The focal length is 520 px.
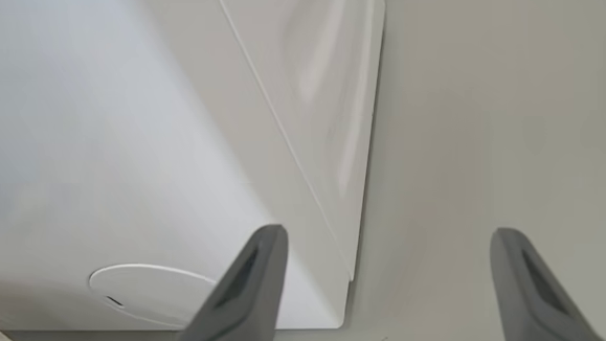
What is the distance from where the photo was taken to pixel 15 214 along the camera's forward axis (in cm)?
29.4

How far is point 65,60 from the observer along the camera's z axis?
193mm

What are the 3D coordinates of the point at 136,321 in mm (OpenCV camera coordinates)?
(-122, 112, 404)

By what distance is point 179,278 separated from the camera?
33.0cm

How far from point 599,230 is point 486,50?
24.0cm

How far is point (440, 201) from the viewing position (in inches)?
16.96

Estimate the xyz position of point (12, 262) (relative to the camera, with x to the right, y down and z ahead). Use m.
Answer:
(-0.180, 0.057, 0.345)

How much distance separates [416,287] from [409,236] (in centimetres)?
4.5

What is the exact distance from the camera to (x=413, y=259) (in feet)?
1.330

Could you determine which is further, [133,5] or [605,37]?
[605,37]

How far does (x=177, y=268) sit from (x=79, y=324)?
0.159 m

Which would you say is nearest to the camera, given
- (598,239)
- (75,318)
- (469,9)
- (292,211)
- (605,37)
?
(292,211)

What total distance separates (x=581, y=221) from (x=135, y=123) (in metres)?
0.329

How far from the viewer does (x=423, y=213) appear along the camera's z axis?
430 millimetres

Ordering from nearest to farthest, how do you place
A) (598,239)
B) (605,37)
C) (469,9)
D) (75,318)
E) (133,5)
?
(133,5) < (598,239) < (75,318) < (605,37) < (469,9)

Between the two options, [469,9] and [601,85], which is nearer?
[601,85]

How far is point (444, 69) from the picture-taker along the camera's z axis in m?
0.530

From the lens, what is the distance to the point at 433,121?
489 mm

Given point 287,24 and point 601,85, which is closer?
point 287,24

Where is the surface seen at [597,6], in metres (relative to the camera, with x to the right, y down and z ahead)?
(0.317, -0.178, 0.518)

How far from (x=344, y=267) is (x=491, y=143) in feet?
0.598

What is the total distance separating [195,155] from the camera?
226 mm

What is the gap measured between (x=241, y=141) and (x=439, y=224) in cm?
23.7
